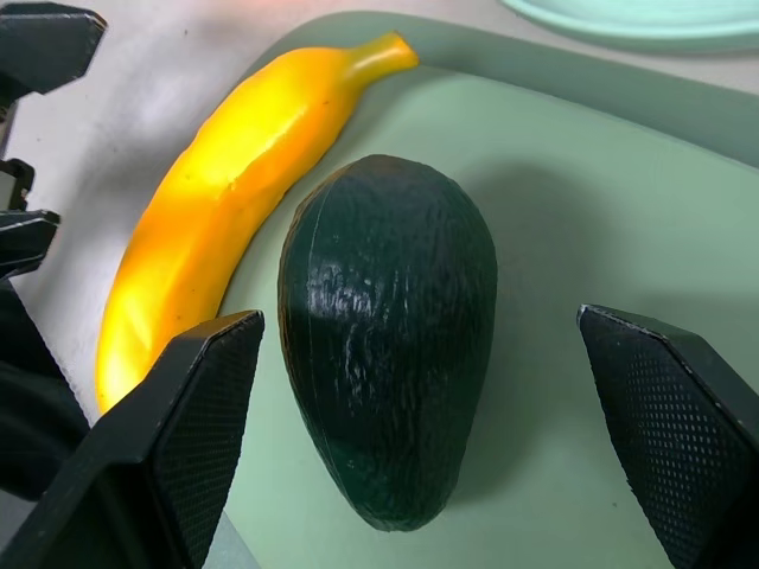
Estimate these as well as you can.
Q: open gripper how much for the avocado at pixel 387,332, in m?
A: 0.047
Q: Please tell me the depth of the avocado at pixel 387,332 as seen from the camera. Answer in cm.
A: 8.8
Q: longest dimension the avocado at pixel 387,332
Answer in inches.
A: 3.3
